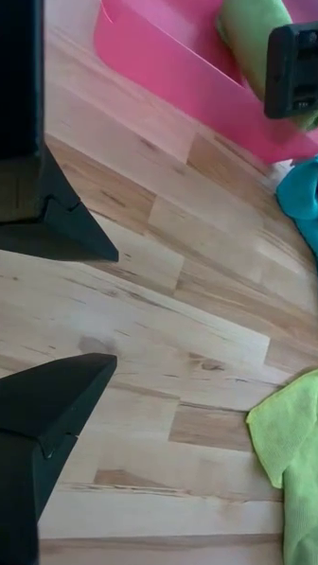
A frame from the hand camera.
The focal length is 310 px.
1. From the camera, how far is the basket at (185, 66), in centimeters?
around 24.4 cm
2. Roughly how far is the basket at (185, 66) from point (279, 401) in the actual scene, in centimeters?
around 34.5 cm
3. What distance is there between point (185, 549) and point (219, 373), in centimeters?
around 17.4 cm
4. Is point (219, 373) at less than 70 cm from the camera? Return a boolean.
true
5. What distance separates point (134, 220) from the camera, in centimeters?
around 27.5 cm
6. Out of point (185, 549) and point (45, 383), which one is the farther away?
point (185, 549)
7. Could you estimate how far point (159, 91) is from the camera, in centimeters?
around 28.0 cm
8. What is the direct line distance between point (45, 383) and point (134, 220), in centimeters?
around 21.0 cm
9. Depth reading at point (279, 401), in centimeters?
around 34.8 cm
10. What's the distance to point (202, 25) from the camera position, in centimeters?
around 31.1 cm
